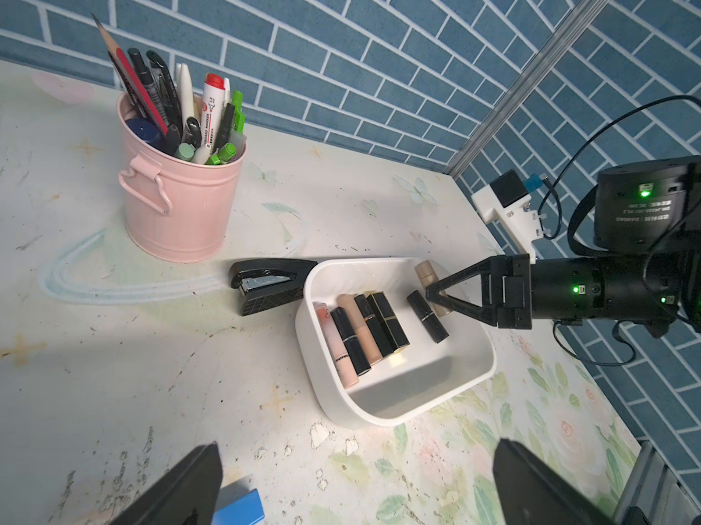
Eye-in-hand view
From the fingertips, how far forward (along the gripper axis) is the blue-and-pink eraser seen at column 237, row 506? Reply in plain English.
Answer: 55 millimeters more.
From the fingertips, how far forward (along the gripper axis) is the gold-beige lipstick seen at column 426, row 273? Reply in plain English.
Answer: 263 millimeters more.
In the picture from the camera on the wrist, what's the up/down difference between the blue-and-pink eraser seen at column 237, row 506 and the gripper's direction line? Reply in plain English.
Answer: Looks like 136 millimeters down.
